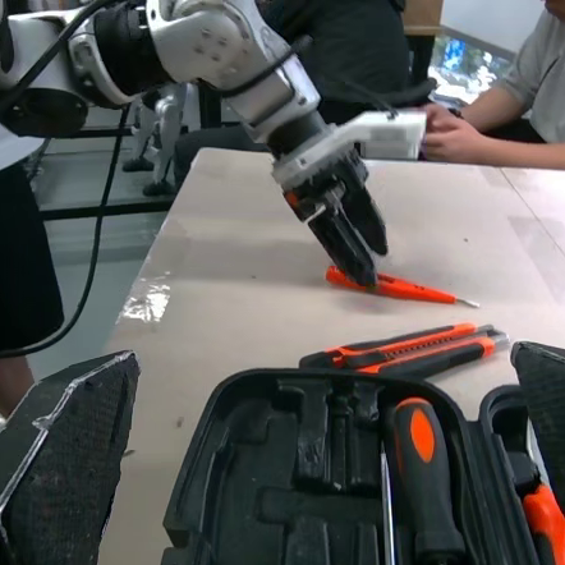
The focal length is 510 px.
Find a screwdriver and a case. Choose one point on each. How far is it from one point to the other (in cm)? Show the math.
Screwdriver: pixel (421, 453), depth ≈ 24.3 cm
Case: pixel (274, 518), depth ≈ 23.5 cm
Offset across the image ≈ 7.6 cm
Depth offset = 24.3 − 23.5 = 0.8 cm
Distance = √(offset across the image² + depth offset²) = √(7.6² + 0.8²) = 7.6 cm
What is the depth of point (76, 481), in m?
0.072
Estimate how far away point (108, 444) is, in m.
0.084
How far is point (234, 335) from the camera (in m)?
0.359
